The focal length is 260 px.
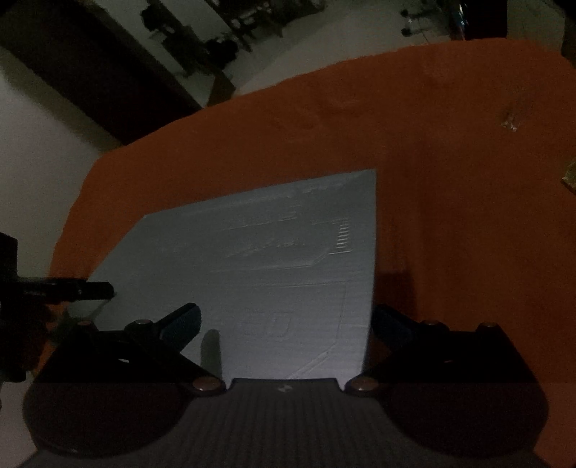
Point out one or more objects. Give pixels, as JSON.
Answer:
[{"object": "small pale scrap", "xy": [514, 129]}]

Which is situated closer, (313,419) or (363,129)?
(313,419)

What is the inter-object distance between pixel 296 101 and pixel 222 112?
245 mm

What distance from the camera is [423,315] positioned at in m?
0.28

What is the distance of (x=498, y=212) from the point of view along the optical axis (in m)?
0.27

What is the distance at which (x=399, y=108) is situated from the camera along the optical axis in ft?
1.30

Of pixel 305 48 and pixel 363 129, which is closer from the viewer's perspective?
pixel 363 129

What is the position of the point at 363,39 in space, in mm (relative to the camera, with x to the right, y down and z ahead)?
(515, -1359, 1321)

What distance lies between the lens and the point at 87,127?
126.9 cm

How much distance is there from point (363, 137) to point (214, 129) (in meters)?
0.42

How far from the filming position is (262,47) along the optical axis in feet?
6.17

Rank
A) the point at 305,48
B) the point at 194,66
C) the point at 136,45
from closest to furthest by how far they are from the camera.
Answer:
the point at 136,45
the point at 305,48
the point at 194,66

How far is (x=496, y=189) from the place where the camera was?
276 millimetres

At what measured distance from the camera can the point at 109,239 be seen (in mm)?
693

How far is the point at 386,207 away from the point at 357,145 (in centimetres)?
13.2

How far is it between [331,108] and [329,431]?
0.54 m

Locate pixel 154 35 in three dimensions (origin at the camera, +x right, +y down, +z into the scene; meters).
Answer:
(-1.269, -2.047, 1.759)

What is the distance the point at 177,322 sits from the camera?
0.327 ft
